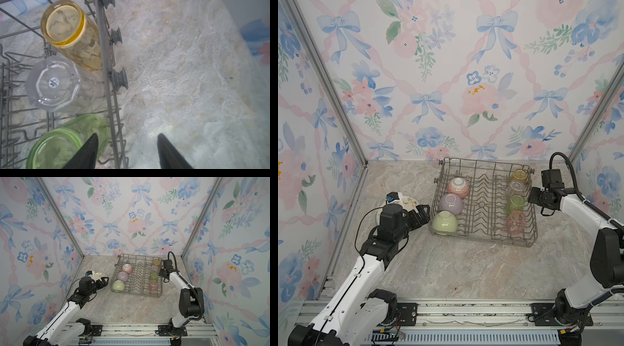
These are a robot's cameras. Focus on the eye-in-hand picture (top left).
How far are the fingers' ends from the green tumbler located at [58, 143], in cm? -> About 8.0cm.
